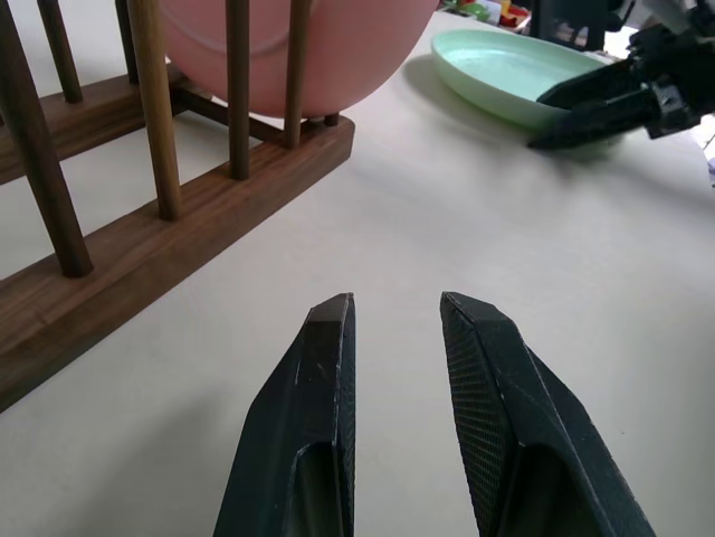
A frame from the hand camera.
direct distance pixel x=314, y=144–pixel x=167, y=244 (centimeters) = 9.6
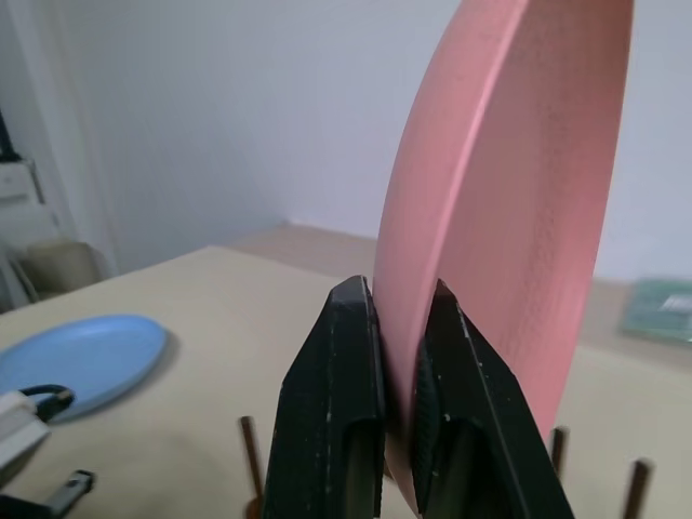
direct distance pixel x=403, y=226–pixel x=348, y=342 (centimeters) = 2.0
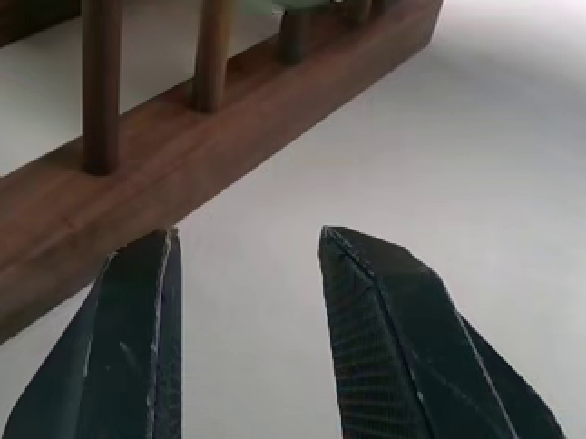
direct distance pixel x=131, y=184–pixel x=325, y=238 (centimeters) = 6.7
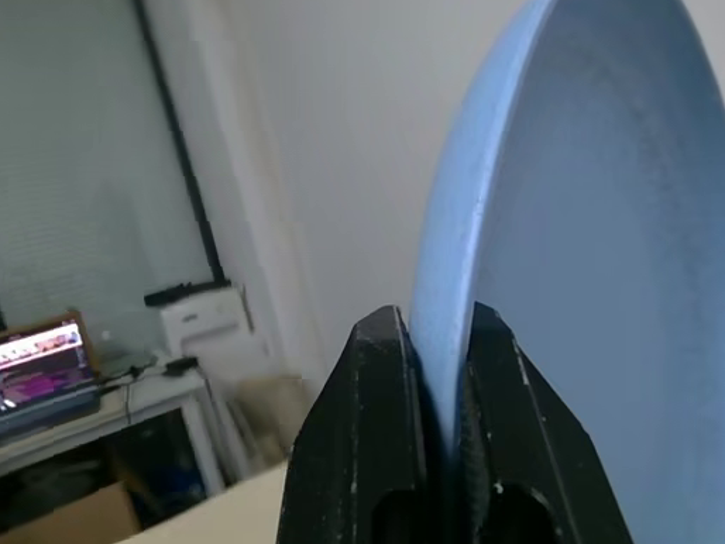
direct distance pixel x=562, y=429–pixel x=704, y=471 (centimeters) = 16.2
